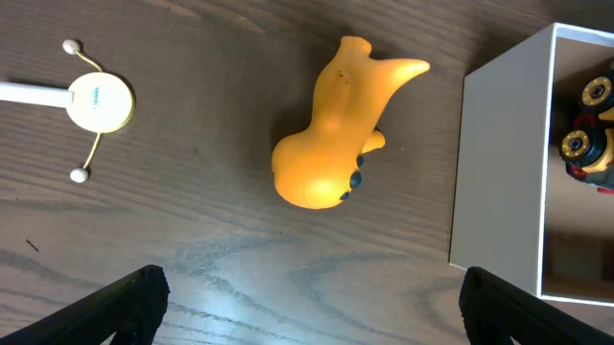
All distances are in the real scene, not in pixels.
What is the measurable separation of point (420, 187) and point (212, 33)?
9.46 inches

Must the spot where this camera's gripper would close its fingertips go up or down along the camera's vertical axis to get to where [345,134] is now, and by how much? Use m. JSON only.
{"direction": "up", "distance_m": 0.061}

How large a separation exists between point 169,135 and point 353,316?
229 millimetres

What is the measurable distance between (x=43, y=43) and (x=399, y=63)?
29.8cm

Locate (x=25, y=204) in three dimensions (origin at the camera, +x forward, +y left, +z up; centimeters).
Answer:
(25.2, 23.2, -2.6)

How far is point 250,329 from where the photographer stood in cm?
26.7

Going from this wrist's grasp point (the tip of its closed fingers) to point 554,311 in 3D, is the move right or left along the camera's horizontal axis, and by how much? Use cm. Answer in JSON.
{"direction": "right", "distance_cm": 5.2}

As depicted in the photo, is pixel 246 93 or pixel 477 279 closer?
pixel 477 279

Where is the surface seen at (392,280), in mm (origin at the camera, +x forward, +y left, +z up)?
(286, -77, -99)

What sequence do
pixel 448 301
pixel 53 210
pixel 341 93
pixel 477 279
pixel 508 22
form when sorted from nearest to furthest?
pixel 477 279, pixel 341 93, pixel 53 210, pixel 448 301, pixel 508 22

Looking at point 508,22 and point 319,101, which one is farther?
point 508,22

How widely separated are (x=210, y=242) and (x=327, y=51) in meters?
0.20

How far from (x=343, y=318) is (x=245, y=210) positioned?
5.16 inches

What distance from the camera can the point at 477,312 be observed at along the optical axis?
8.5 centimetres

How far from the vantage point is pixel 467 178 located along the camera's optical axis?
284 millimetres

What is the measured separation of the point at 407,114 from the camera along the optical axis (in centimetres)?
30.0

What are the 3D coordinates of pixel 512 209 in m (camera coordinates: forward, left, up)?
(0.223, -0.146, -0.026)

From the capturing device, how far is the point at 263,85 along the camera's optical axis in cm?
28.4

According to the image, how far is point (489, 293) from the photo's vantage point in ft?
0.26

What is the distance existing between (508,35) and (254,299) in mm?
362

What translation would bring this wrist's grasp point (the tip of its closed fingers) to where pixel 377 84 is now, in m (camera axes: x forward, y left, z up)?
(0.139, -0.052, 0.100)

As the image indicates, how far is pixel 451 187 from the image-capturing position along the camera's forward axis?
0.987 feet

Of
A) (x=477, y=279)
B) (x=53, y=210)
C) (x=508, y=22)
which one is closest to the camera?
(x=477, y=279)

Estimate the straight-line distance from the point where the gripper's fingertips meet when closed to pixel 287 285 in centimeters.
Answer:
19.1

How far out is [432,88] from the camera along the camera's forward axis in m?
0.31

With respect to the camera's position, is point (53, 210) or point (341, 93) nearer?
point (341, 93)

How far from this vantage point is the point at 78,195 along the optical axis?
0.843 ft
